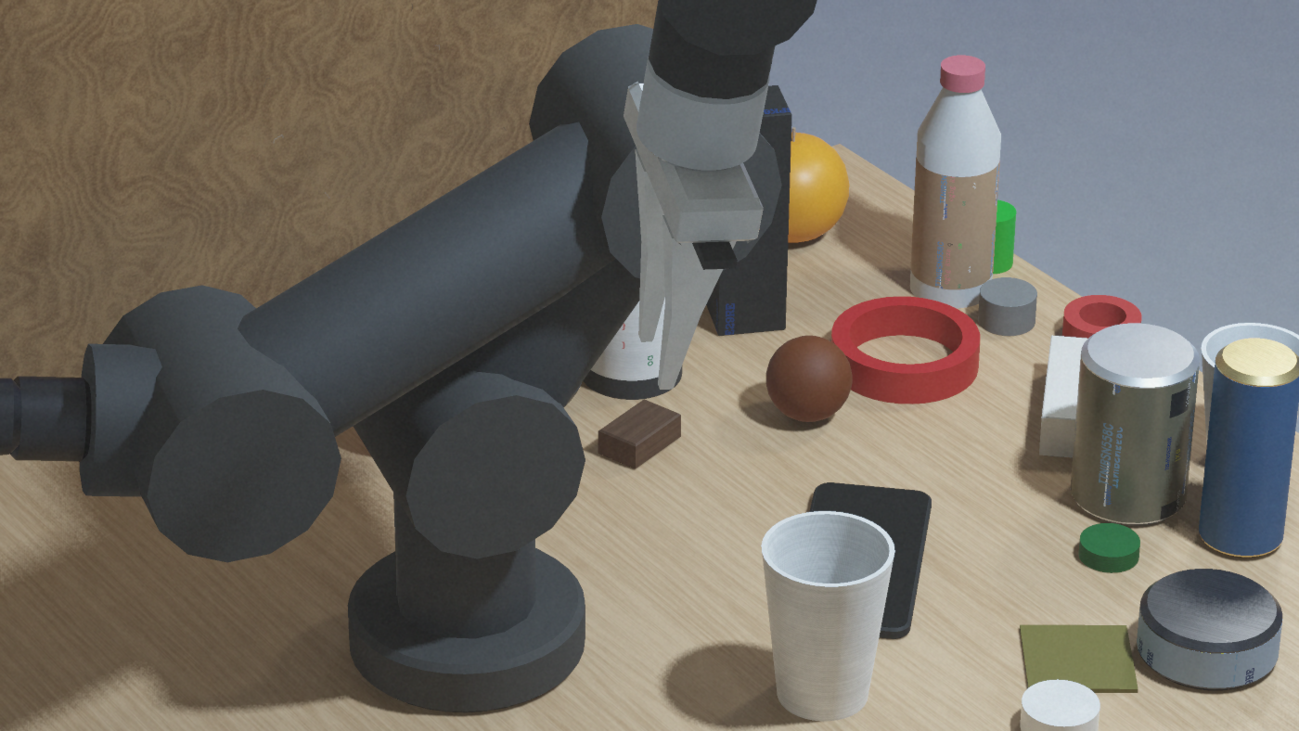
Operator: Can you tell how far the block seen at (639, 433) is from the camera?
A. 7.05 m B. 4.20 m C. 2.50 m
Robot: C
Operator: Could you figure out which of the point at (207, 274) and the can seen at (1250, 448) is farther away?
A. the point at (207, 274) B. the can seen at (1250, 448)
Robot: A
Operator: In the actual world, the cap seen at (1109, 547) is how far from the can seen at (1250, 448)?
A. 0.11 m B. 0.03 m C. 0.06 m
Robot: A
Operator: Guess how far the bottle seen at (956, 189) is from the lens.
A. 7.09 m B. 4.31 m C. 2.63 m D. 11.65 m
Robot: C
